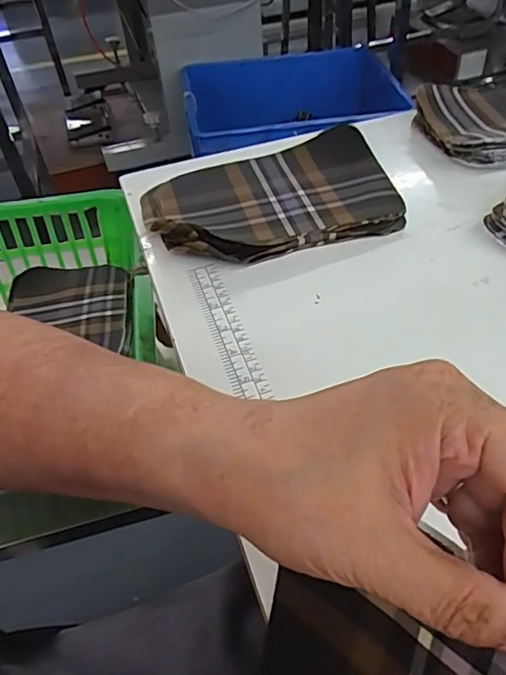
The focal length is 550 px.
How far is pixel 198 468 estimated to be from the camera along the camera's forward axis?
0.580ft

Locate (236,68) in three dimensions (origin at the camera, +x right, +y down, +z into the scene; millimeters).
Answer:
(-46, -811, 1681)

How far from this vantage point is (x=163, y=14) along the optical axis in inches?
65.45

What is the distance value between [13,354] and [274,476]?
0.466ft

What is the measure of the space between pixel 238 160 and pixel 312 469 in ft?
1.455

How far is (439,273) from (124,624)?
0.345 metres

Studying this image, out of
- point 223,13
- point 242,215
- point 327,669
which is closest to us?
point 327,669

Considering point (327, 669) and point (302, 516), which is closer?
point (302, 516)

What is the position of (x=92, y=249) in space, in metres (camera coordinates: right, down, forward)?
(-0.216, -0.119, 0.769)

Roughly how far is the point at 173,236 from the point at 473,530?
0.323 meters

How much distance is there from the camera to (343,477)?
161mm

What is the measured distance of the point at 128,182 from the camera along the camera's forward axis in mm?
534

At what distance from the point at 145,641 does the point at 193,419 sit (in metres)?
0.249

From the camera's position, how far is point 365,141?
0.529 meters

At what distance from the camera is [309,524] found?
6.24 inches

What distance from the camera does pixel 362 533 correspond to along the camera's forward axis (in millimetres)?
156

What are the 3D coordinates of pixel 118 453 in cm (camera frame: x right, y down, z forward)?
(-4.6, 4.1, 19.5)

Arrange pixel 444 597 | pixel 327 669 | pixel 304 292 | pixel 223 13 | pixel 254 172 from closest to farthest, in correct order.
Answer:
pixel 444 597
pixel 327 669
pixel 304 292
pixel 254 172
pixel 223 13

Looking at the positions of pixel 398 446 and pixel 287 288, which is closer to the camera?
pixel 398 446

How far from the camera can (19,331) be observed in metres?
0.257

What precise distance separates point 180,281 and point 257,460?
0.294m

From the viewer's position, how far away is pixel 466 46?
227.8cm

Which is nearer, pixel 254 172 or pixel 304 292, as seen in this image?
pixel 304 292
